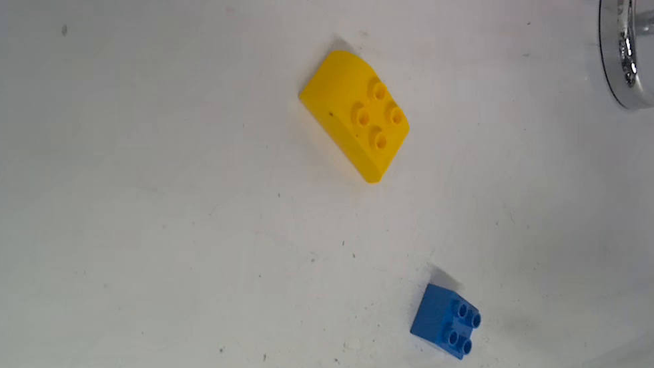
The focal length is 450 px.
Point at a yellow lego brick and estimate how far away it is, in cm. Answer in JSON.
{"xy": [346, 96], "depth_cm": 22.2}
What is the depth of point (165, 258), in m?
0.191
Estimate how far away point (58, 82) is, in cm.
16.4
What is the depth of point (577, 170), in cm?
39.7
